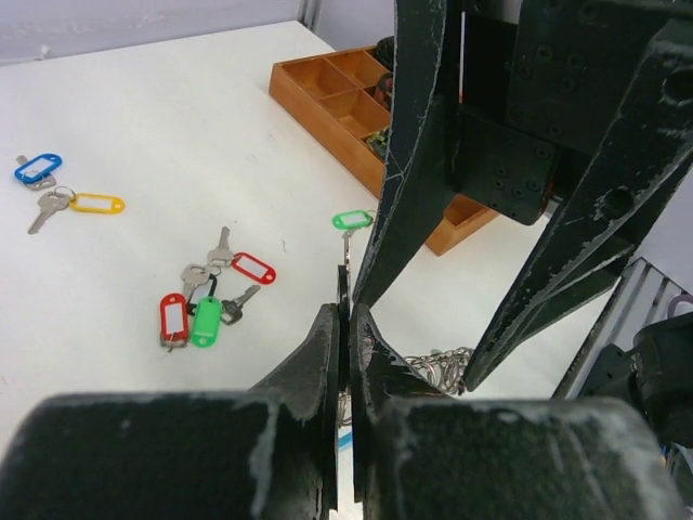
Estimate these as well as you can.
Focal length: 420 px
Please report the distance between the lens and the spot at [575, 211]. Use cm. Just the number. 13
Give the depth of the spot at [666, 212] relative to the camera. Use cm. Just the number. 58
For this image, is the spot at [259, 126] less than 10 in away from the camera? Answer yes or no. No
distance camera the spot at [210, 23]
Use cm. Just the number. 69
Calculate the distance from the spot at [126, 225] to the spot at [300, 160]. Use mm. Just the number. 226
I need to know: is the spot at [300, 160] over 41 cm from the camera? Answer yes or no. Yes
